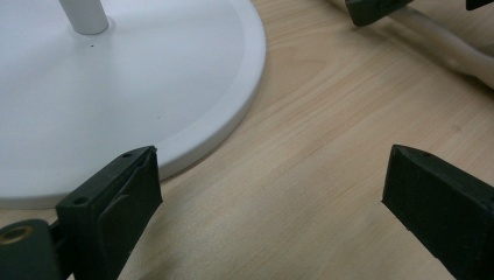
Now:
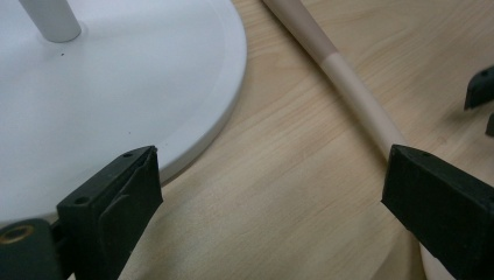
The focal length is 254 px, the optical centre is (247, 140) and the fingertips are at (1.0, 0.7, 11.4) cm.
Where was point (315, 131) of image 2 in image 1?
[334, 118]
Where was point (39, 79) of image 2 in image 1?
[70, 69]
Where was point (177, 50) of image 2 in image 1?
[200, 44]
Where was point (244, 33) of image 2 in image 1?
[262, 30]
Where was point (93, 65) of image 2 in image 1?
[122, 56]
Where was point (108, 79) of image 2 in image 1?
[136, 70]
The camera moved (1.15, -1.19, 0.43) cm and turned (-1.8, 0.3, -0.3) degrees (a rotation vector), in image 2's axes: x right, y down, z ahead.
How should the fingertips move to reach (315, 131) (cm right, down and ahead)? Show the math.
Match in image 1: (334, 118)
Lens distortion: small
With the camera's turn undone = (334, 118) rotated by (1.8, -0.3, 0.3) degrees = (333, 110)
Disparity in y = 110 - 131 = -21 px
Pixels from centre = 110 - 140 = -30 px
Depth = (focal length * move down - pixels from centre * move ahead) / disparity = (254 * (-1.19) - (-30) * 0.43) / (-21) = (-302.26 - (-12.9)) / (-21) = -289.36 / (-21) = 13.8 cm
Right of the camera = (x - centre x) * depth / focal length = (315 - 247) * 13.8 / 254 = 3.7 cm
Down from the camera = (y - centre y) * depth / focal length = (131 - 140) * 13.8 / 254 = -0.5 cm
From the fingertips = (right, down, depth) - fingertips = (3.7, -0.5, 13.8) - (1.0, 0.7, 11.4) = (2.7, -1.2, 2.4) cm
Would closing now pinch that exact spot? no
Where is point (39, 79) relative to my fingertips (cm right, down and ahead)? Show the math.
Match in image 1: (70, 69)
Lens distortion: small
With the camera's turn undone = (70, 69) rotated by (1.8, -0.3, 0.3) degrees = (67, 59)
Disparity in x = 67 - 39 = 28 px
Pixels from centre = 67 - 247 = -180 px
Depth = (focal length * move right - pixels from centre * move ahead) / disparity = (254 * 1.15 - (-180) * 0.43) / 28 = (292.1 - (-77.4)) / 28 = 369.5 / 28 = 13.2 cm
Right of the camera ~ -11.0 cm
Down from the camera ~ -3.2 cm
From the fingertips = (right, down, depth) - fingertips = (-11.0, -3.2, 13.2) - (1.0, 0.7, 11.4) = (-12.0, -3.9, 1.8) cm
Would closing now pinch that exact spot? no
